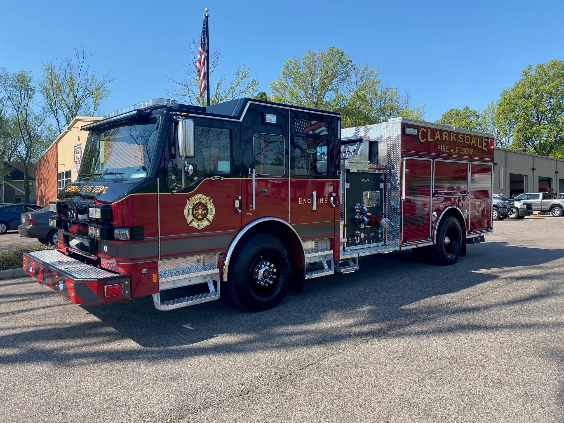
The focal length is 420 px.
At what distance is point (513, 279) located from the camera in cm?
753

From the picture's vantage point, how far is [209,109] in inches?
235

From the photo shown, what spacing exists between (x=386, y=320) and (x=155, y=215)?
310 cm

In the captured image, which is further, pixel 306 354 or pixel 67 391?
pixel 306 354

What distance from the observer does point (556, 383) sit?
3.57 m

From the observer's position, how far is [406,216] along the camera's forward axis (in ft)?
25.4

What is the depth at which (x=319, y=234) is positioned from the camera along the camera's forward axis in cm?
629

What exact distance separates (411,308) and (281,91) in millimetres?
29715

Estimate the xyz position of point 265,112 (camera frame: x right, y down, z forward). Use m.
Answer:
(-0.22, -1.34, 5.64)

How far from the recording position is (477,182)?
955cm

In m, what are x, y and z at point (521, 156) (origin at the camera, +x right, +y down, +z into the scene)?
(22.08, -5.07, 38.41)

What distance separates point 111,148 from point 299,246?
111 inches

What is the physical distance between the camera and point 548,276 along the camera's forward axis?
7785 millimetres

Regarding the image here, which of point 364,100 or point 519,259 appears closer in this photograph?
point 519,259

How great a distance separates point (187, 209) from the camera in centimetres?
485

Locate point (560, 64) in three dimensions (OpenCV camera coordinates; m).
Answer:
(30.25, -15.95, 45.31)

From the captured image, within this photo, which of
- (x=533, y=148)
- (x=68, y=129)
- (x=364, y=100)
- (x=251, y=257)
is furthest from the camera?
(x=533, y=148)

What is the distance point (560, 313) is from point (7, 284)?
28.6 ft

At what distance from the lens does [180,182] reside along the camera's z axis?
187 inches

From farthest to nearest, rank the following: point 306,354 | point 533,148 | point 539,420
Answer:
point 533,148 > point 306,354 > point 539,420

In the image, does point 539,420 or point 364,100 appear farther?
point 364,100

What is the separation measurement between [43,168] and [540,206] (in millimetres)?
35107

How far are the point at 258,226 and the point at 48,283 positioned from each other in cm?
260
